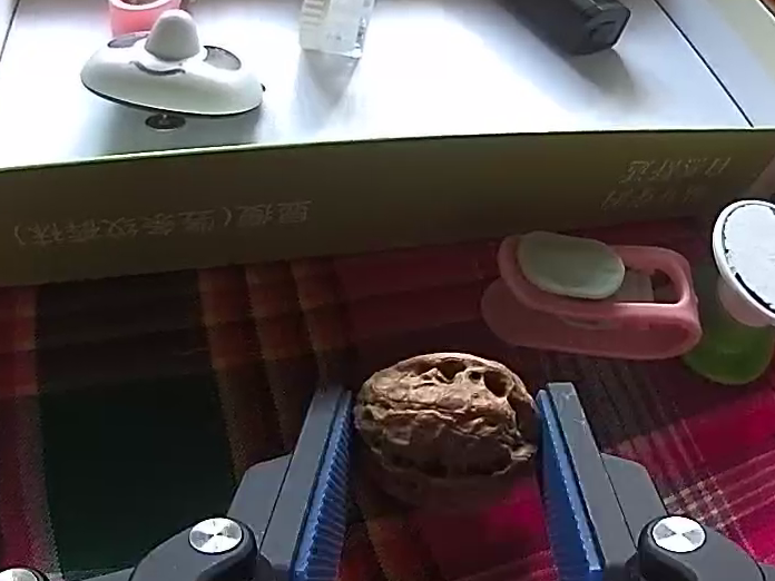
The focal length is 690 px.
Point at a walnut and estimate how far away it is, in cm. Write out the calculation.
Position in the image: (448, 440)
Endpoints: (359, 436), (532, 410)
Span in the image = √((532 - 359)² + (436 - 410)²) = 175 px
Real span ≈ 2.9 cm
Distance = focal length · real span / span in the image = 690 · 2.9 / 175 = 11.4 cm
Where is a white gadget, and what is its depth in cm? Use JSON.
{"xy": [170, 68], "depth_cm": 14.2}
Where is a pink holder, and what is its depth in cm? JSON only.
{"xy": [598, 314], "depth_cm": 13.2}
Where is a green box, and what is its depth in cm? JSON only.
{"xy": [330, 219], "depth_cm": 13.7}
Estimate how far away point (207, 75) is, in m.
0.14
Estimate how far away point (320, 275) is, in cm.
14.7
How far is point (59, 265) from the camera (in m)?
0.12
